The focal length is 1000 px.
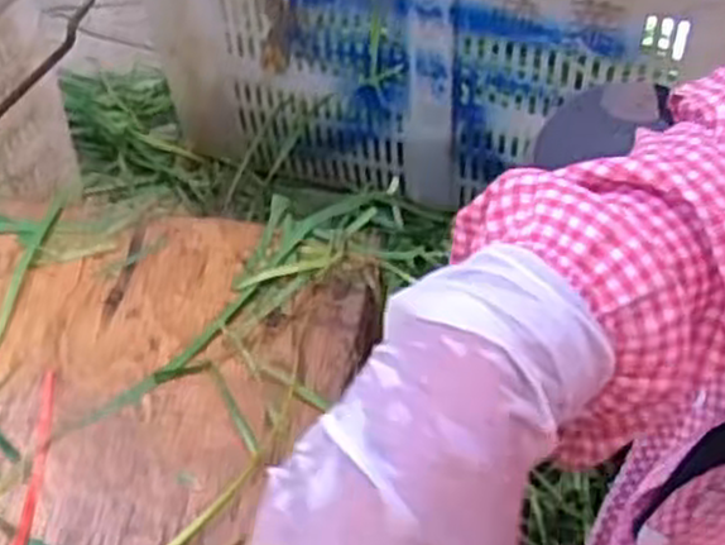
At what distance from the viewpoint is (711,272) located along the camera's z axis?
319mm

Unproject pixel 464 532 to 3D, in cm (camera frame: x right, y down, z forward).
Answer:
(2.6, 6.7, 26.7)

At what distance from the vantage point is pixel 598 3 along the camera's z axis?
2.443ft

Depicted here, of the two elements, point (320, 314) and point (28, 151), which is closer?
point (320, 314)

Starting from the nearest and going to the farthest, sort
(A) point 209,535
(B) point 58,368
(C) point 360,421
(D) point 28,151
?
(C) point 360,421, (A) point 209,535, (B) point 58,368, (D) point 28,151

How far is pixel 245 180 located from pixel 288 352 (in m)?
0.509

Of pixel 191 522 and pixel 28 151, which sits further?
pixel 28 151

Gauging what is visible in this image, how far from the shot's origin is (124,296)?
60.8 centimetres

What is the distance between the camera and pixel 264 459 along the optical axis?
1.763 ft

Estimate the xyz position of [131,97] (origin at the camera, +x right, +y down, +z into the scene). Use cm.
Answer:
(-26.6, -20.1, 113.3)

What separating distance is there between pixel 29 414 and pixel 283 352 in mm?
143

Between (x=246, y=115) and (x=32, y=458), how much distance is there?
0.509 metres

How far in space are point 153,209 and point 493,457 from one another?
42.1cm

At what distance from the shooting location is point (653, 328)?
301 mm

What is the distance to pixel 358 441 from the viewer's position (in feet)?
0.909

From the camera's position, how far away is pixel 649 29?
2.440 feet

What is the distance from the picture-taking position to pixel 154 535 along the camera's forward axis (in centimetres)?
51.1

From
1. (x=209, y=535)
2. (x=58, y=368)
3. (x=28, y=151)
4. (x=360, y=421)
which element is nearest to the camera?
(x=360, y=421)

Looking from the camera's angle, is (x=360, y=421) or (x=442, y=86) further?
(x=442, y=86)

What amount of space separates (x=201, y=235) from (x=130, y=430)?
0.454 ft

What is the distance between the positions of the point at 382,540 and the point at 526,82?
63.2 centimetres

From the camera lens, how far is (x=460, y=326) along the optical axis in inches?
11.21

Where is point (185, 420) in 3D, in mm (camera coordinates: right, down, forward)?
(-97, 80, 551)
